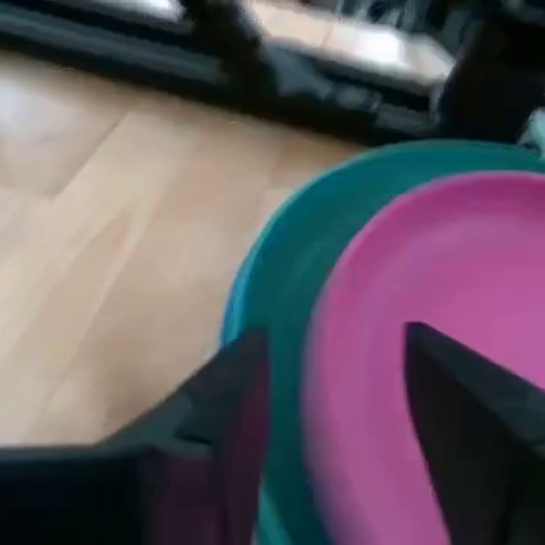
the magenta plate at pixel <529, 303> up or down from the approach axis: down
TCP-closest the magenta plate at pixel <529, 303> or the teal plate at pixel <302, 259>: teal plate
